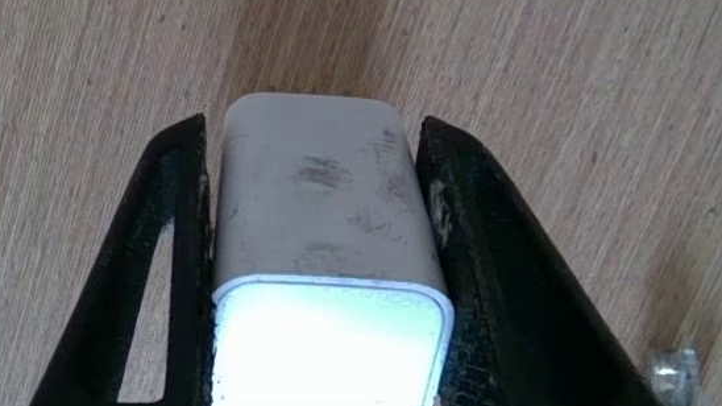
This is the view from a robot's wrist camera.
**Question:** Given the adapter at (318, 206) and the spot at (523, 12), return the one farther from the camera.
**Answer:** The spot at (523, 12).

**Question:** dist the spot at (642, 70) to the adapter at (318, 206) (centimeters)?
**Answer:** 8.5 centimeters.

**Question:** Distance of the spot at (531, 28) from camera < 12 centimeters?
**Answer:** No.

